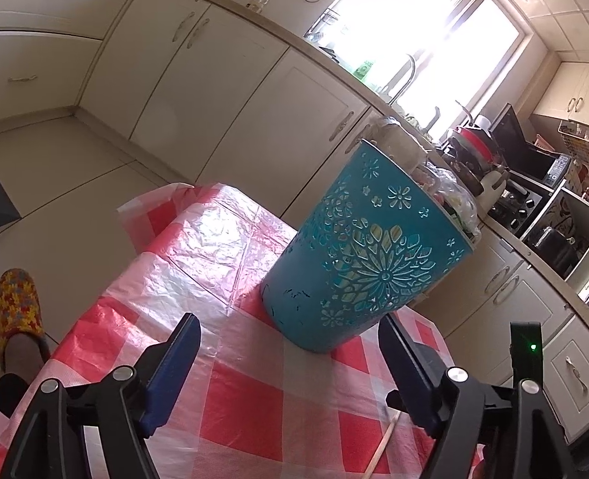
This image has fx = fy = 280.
farther from lens, the point at (x=349, y=177) or the point at (x=343, y=73) ... The point at (x=343, y=73).
more distant: the point at (x=333, y=51) or the point at (x=74, y=109) ... The point at (x=333, y=51).
distant one of the point at (x=348, y=389), the point at (x=323, y=476) ... The point at (x=348, y=389).
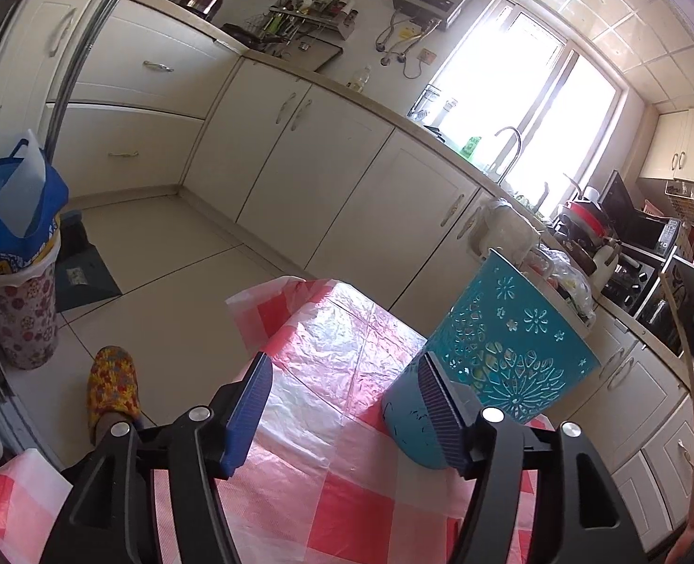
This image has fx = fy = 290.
farther from lens, the point at (x=358, y=112) or the point at (x=507, y=107) ... The point at (x=507, y=107).
more distant: the point at (x=170, y=175) or the point at (x=335, y=372) ... The point at (x=170, y=175).
distant one of the point at (x=440, y=388), the point at (x=249, y=251) ... The point at (x=249, y=251).
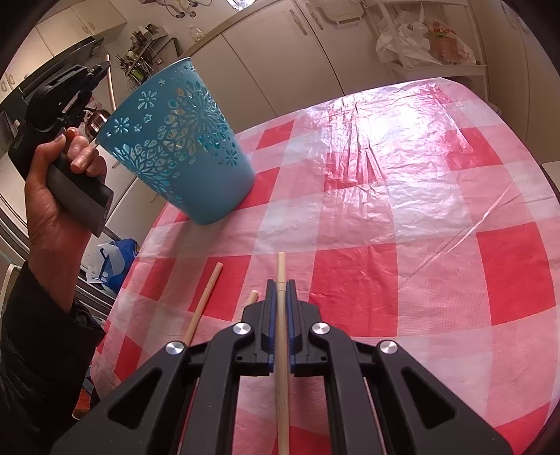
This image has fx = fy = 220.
farther from lens, the point at (x=373, y=127) or the point at (x=236, y=313) ... The point at (x=373, y=127).
more distant: the point at (x=276, y=95) or the point at (x=218, y=206) ... The point at (x=276, y=95).
distant one of the point at (x=237, y=409), the point at (x=223, y=107) ... The point at (x=223, y=107).
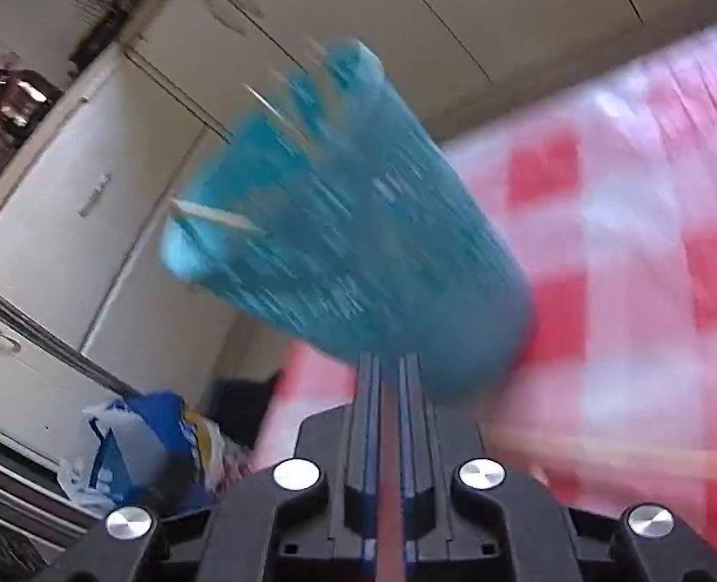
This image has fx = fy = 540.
farther from lens, the point at (x=123, y=257) or the point at (x=593, y=194) ... The point at (x=123, y=257).
more distant: the point at (x=548, y=131) or the point at (x=168, y=277) ... The point at (x=168, y=277).
distant one of the point at (x=70, y=282), the point at (x=147, y=110) ... The point at (x=147, y=110).
